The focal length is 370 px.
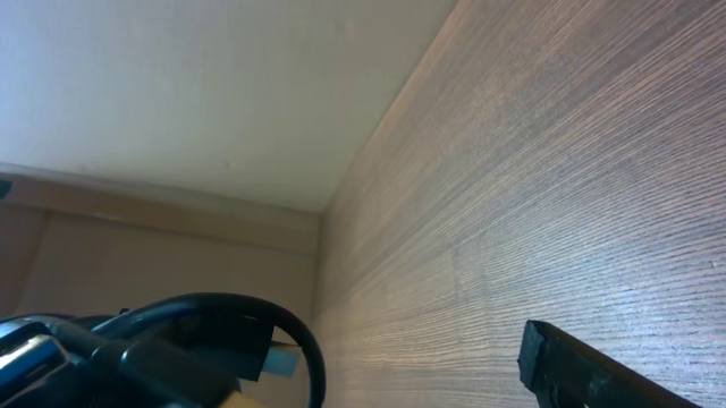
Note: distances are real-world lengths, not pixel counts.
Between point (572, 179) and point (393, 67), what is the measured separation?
35.4 cm

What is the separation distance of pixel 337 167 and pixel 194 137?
27.9 cm

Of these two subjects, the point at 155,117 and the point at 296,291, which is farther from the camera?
the point at 296,291

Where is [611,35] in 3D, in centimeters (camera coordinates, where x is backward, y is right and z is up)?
(-21.5, 14.9, 9.9)

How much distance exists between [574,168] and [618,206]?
0.040 metres

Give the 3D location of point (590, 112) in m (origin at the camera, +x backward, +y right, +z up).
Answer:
(-0.220, 0.139, 0.055)

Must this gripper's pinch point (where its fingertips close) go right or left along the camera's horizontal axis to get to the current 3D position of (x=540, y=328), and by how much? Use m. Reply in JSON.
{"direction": "right", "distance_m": 0.045}

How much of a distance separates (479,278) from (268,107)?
45.3 centimetres

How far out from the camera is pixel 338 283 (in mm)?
696

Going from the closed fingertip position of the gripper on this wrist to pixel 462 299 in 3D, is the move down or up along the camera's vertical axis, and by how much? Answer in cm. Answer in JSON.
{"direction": "down", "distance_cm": 4.7}

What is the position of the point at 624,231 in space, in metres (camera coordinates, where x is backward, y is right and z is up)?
(-0.187, 0.136, -0.015)

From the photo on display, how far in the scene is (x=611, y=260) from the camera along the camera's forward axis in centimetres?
19.1

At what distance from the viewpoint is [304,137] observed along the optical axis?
2.226 ft

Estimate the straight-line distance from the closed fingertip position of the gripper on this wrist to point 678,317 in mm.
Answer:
153

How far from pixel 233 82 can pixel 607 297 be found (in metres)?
0.542

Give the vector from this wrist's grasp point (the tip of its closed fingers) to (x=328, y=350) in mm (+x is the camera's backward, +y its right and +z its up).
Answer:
(-590, -57, -240)

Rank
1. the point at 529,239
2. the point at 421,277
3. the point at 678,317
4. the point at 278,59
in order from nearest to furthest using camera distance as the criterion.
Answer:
the point at 678,317 < the point at 529,239 < the point at 421,277 < the point at 278,59

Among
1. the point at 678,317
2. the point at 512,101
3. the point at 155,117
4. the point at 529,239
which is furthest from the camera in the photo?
the point at 155,117

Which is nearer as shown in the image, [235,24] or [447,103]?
[447,103]

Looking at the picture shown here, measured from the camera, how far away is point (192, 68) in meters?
0.535

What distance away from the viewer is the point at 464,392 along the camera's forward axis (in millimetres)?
286

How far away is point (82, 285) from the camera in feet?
2.570

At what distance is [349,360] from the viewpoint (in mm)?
555

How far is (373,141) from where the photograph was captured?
25.10 inches

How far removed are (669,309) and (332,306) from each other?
0.594 m

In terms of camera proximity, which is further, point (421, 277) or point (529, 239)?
point (421, 277)

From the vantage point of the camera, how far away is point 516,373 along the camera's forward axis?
0.783ft
